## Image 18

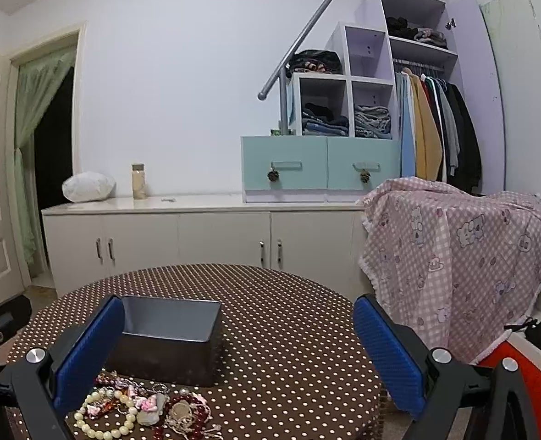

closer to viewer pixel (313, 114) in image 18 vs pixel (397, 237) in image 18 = Pixel (397, 237) in image 18
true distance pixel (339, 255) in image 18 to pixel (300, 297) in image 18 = 72.3 cm
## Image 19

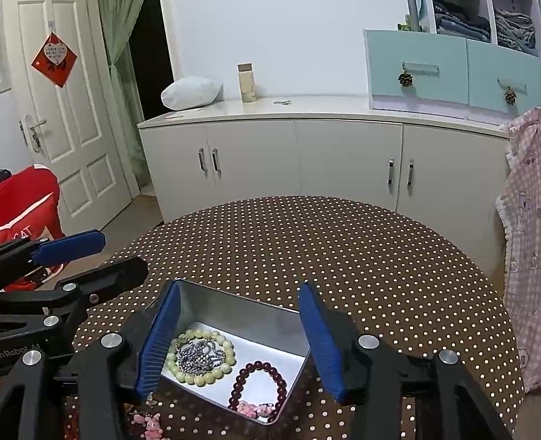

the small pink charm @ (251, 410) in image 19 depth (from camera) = 19.4 cm
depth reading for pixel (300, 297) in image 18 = 50.0 cm
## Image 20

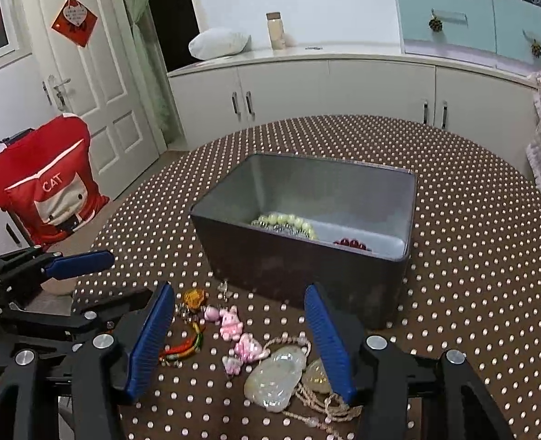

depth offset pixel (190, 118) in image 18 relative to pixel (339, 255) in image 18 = 28.9 cm
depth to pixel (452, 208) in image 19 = 85.4 cm
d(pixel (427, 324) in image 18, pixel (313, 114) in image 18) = 98.1 cm
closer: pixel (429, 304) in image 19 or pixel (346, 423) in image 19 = Pixel (346, 423) in image 19
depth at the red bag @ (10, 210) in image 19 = 67.6 cm
